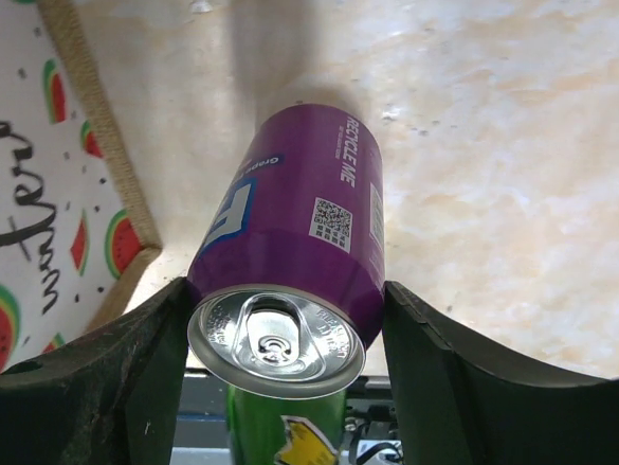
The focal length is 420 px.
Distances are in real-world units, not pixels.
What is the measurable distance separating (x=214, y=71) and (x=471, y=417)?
177mm

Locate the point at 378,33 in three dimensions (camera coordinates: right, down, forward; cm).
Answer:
(3.1, -8.9, 18.6)

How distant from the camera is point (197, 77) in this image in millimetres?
195

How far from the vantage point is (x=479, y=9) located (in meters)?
0.18

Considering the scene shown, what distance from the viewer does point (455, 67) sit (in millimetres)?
195

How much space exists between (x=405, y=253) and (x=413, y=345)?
0.533 feet

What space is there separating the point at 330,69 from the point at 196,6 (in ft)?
0.21

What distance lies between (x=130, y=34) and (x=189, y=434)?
1.132ft

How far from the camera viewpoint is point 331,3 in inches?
6.99

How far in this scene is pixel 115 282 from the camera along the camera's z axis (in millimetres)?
222

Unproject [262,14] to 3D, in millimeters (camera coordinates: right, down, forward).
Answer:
(-20, -95, 179)

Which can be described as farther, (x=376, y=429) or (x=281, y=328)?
(x=376, y=429)

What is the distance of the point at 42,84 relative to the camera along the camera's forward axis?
16.1 cm

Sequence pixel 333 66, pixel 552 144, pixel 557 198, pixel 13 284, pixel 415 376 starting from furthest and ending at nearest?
1. pixel 557 198
2. pixel 552 144
3. pixel 333 66
4. pixel 13 284
5. pixel 415 376

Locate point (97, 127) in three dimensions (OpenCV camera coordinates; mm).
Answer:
(-105, -52, 202)

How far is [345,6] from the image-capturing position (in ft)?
0.59

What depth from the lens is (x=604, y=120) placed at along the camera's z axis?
214 millimetres

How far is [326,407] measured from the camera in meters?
0.20

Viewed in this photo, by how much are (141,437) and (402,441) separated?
0.07 m

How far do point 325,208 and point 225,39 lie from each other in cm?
10.5

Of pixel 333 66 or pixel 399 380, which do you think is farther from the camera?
pixel 333 66

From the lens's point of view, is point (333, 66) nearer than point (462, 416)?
No

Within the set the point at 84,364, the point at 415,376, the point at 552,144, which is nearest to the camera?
the point at 84,364
